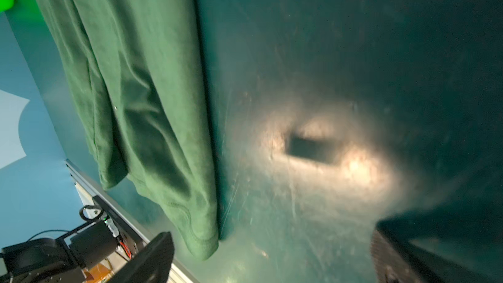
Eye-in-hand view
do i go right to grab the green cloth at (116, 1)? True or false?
false
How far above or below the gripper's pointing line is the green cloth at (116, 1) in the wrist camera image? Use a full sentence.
In the wrist view, the vertical jog that puts the tool tip in line with the green cloth at (116, 1) is 95mm up.
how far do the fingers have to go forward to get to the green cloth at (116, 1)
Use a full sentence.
Along the gripper's pointing direction, the green cloth at (116, 1) lies ahead of the fingertips by 102mm.
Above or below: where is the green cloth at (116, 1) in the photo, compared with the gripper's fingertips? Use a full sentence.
The green cloth at (116, 1) appears above the gripper's fingertips in the photo.
